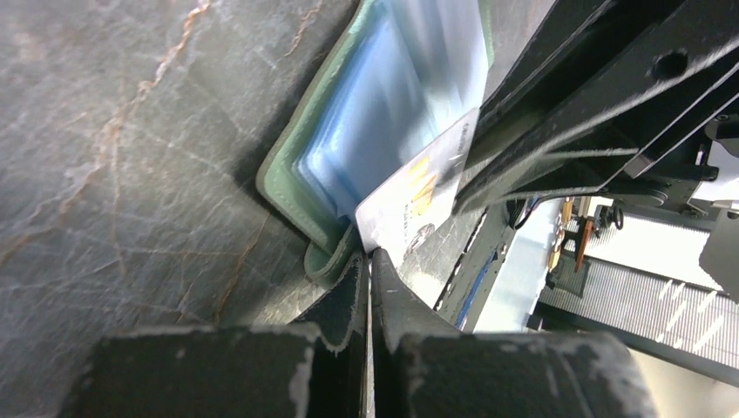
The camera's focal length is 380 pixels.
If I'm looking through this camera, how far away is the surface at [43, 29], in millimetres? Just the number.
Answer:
63
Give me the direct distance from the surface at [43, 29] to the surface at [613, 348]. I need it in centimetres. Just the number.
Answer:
9.3
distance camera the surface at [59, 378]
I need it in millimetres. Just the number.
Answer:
78
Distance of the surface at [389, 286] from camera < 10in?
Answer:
Yes
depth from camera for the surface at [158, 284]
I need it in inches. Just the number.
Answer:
3.6
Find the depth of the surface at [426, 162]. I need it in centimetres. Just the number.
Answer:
12.7
